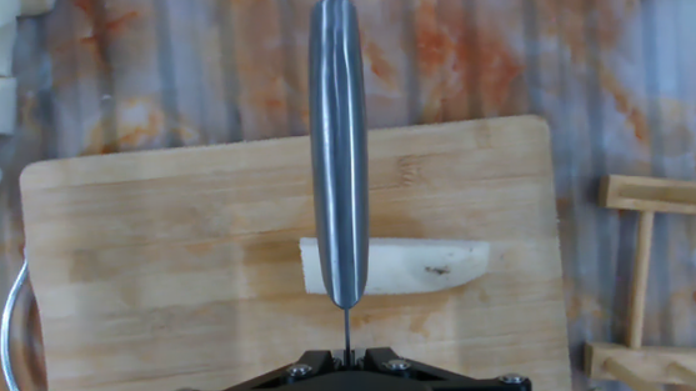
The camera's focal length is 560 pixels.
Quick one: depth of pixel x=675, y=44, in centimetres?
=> 38.2 centimetres
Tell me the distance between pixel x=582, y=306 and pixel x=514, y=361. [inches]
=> 2.5 inches
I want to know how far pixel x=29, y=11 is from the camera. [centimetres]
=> 36.4 centimetres
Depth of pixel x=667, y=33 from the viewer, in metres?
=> 0.382 metres
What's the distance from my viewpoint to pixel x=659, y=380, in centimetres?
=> 36.9 centimetres
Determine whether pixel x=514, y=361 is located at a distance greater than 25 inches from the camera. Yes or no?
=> no
